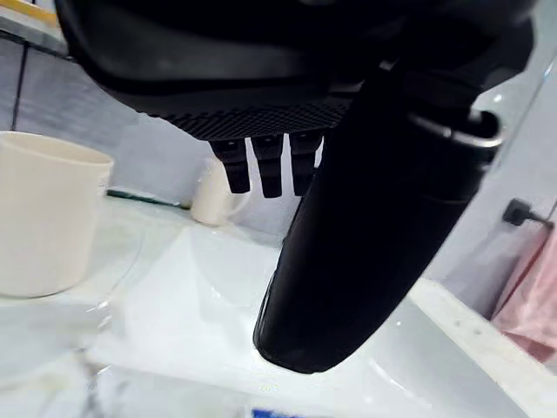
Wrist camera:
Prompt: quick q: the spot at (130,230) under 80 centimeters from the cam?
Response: yes

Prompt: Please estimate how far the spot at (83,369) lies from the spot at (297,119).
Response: 23.4 centimeters

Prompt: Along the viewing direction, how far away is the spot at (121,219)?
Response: 41.8 centimeters

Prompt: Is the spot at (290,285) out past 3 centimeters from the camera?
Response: yes

